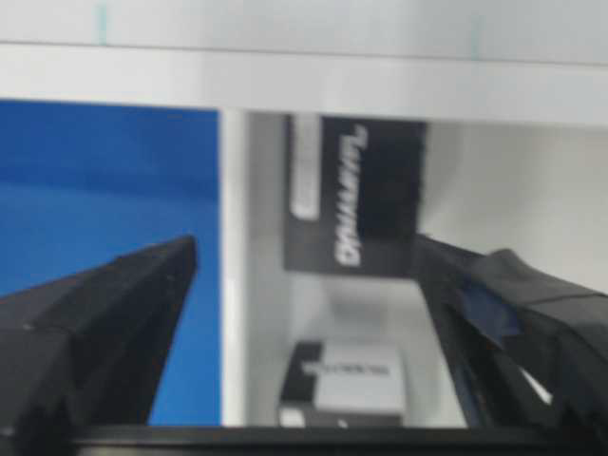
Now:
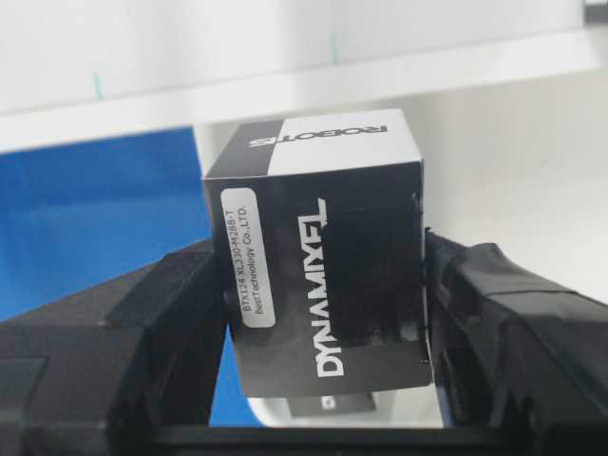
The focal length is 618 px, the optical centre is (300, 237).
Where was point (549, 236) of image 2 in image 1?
out of view
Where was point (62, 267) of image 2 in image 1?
out of view
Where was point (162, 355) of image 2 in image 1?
on the gripper
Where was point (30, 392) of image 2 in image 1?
on the gripper
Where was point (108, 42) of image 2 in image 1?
out of view
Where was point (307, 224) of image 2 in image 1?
out of view
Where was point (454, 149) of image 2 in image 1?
[552, 204]
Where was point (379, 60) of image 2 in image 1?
[544, 61]
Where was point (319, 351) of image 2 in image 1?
out of view
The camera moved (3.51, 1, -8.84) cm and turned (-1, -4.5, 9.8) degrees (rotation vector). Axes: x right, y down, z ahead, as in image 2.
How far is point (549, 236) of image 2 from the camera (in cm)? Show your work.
Same point in image 1: out of view, so can't triangulate
Estimated depth ~ 33.8 cm
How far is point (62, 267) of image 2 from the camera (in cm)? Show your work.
Same point in image 1: out of view, so can't triangulate
Estimated depth ~ 39.0 cm
